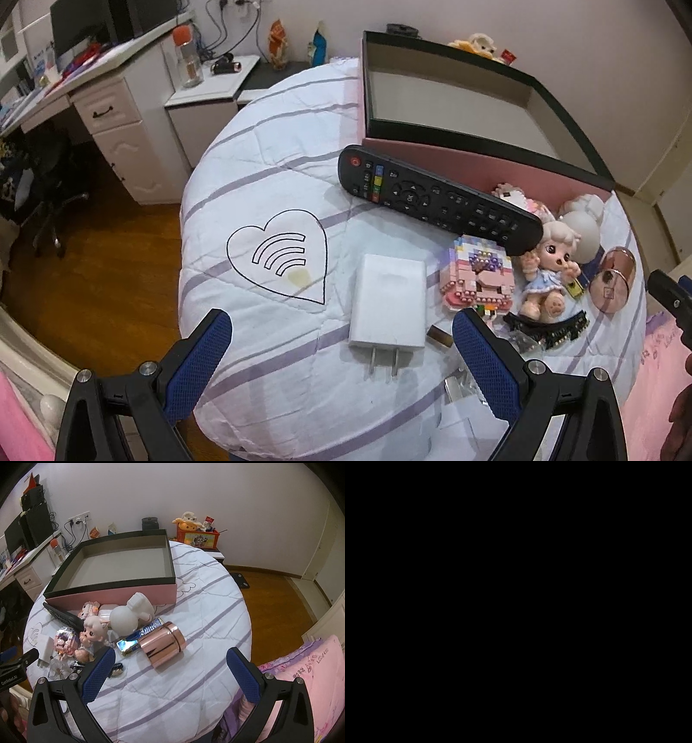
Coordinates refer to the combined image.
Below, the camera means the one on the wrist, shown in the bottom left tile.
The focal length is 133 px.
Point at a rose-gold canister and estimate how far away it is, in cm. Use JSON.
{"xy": [161, 644], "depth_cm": 15.9}
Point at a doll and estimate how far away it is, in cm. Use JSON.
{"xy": [92, 633], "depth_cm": 16.6}
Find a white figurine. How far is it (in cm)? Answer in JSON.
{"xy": [129, 614], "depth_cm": 18.1}
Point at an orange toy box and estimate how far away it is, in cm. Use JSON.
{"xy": [198, 537], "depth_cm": 91.8}
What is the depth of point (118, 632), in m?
0.18
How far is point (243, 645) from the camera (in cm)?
19.2
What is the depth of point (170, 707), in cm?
13.8
